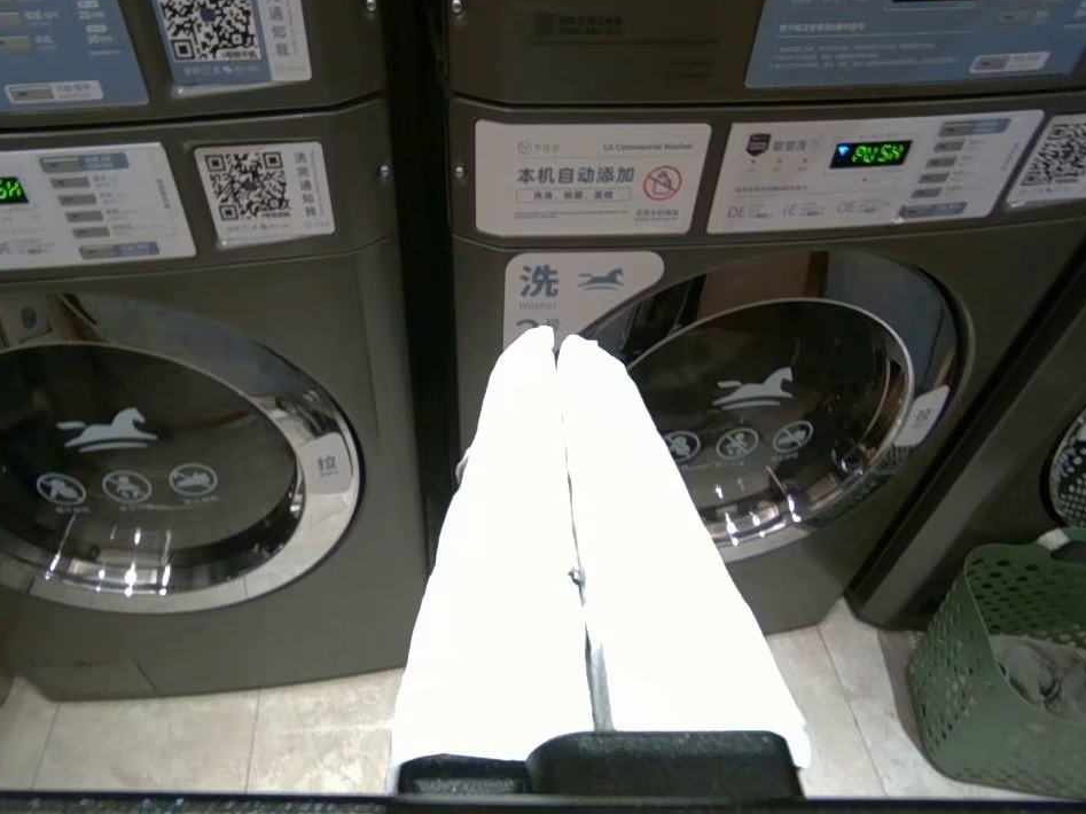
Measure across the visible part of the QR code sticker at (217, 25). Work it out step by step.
Actual size: about 6.2 cm
Edges: (164, 25), (255, 25)
Size in pixels = 255 - 164 = 91 px
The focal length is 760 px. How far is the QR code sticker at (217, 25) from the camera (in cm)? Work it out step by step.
Depth = focal length * actual size / size in pixels = 760 * 6.2 / 91 = 51.8 cm
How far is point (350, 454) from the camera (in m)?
0.892
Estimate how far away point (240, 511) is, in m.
0.951
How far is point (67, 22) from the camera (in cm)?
51.5
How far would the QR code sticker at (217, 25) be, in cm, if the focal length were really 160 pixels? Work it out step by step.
Depth = focal length * actual size / size in pixels = 160 * 6.2 / 91 = 10.9 cm
